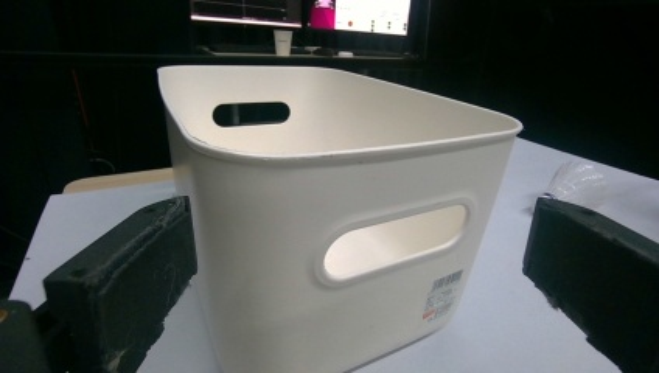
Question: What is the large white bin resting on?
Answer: The white bin is resting on a pale table.

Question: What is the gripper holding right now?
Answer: Nothing, its jaws are open.

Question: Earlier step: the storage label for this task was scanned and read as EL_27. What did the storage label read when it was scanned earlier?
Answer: The storage label read EL_27.

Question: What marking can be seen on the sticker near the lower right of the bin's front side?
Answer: The sticker has a barcode with small print below it.

Question: How far is the bin at (327, 210) from me, looking through this camera?
Answer: 13.2 cm

